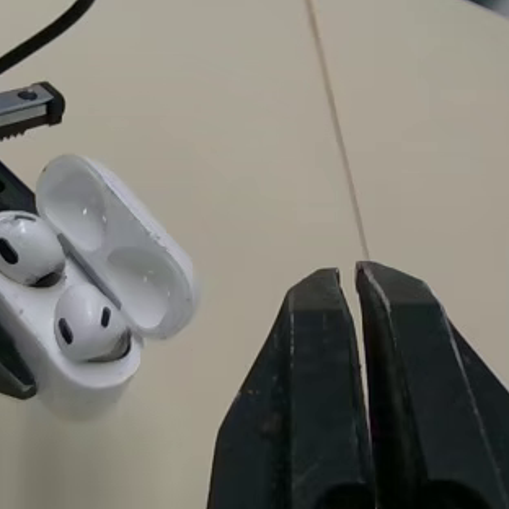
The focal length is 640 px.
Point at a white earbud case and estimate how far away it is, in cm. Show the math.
Position in the image: (121, 252)
Endpoints: (15, 339), (154, 220)
Apparent span = √((154 − 15)² + (339 − 220)²) = 183 px
Real span ≈ 4.2 cm
Depth = focal length × real span ÷ apparent span = 640 × 4.2 ÷ 183 = 14.7 cm
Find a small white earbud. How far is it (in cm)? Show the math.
Position in the image: (26, 252)
Endpoints: (4, 275), (50, 229)
Apparent span = √((50 − 4)² + (275 − 229)²) = 65 px
Real span ≈ 1.5 cm
Depth = focal length × real span ÷ apparent span = 640 × 1.5 ÷ 65 = 14.8 cm
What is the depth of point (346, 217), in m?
0.44
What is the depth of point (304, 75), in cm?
53.1
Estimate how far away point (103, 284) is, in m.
0.15
